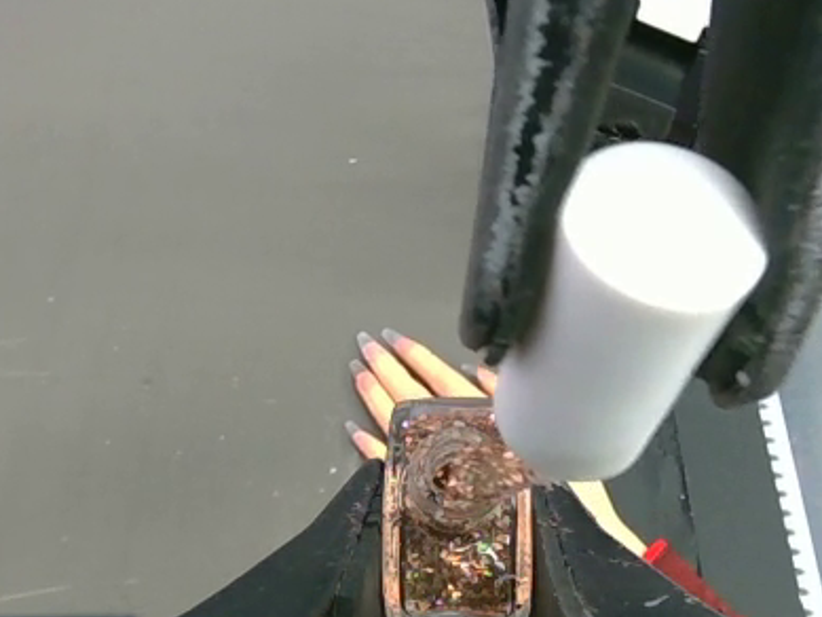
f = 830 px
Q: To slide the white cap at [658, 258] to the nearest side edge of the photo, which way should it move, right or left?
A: right
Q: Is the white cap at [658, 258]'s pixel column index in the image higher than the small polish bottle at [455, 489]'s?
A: yes
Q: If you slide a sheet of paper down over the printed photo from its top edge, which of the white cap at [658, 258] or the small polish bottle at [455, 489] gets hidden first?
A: the white cap
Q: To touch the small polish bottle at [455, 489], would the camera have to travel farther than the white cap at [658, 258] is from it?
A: yes
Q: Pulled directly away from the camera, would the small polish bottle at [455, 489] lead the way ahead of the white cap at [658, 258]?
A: yes
